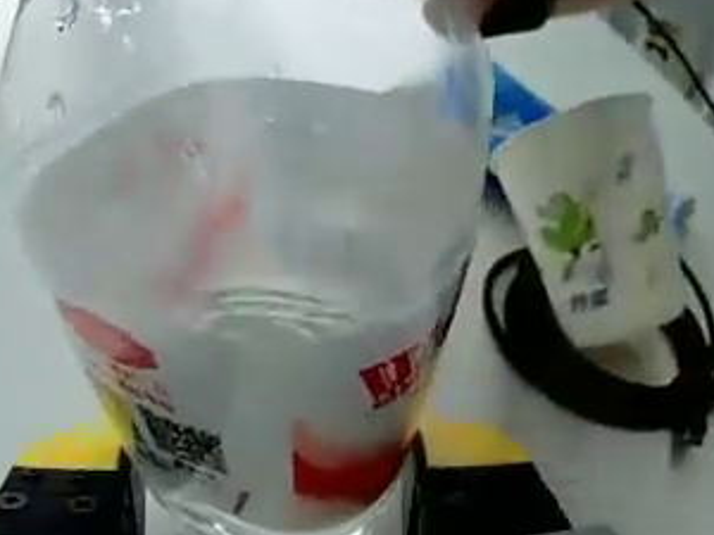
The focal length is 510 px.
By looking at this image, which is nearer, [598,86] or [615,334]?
[615,334]

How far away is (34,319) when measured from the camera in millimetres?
168

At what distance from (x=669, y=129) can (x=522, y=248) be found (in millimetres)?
343

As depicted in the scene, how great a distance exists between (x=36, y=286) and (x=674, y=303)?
25.1 centimetres

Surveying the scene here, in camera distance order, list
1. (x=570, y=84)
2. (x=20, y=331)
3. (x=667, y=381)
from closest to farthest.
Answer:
1. (x=20, y=331)
2. (x=667, y=381)
3. (x=570, y=84)

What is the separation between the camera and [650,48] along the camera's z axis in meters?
1.434

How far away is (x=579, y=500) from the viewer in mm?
148

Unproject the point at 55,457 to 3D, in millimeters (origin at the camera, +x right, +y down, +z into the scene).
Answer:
(-57, 40, 82)

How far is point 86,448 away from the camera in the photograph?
0.287 ft

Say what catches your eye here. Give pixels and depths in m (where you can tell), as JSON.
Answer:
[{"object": "paper cup", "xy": [593, 208], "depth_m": 0.165}, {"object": "clear water bottle", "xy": [243, 243]}, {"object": "coiled black cable", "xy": [624, 362]}]

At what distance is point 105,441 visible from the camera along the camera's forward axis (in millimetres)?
92

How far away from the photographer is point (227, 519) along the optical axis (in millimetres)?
82

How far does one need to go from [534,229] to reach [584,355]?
0.060 metres

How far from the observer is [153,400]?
61mm

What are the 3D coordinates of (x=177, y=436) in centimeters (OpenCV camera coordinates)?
(-2.4, 2.4, 6.5)

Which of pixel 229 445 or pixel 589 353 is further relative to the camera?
pixel 589 353

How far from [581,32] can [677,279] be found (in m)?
0.798

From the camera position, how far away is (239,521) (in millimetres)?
82
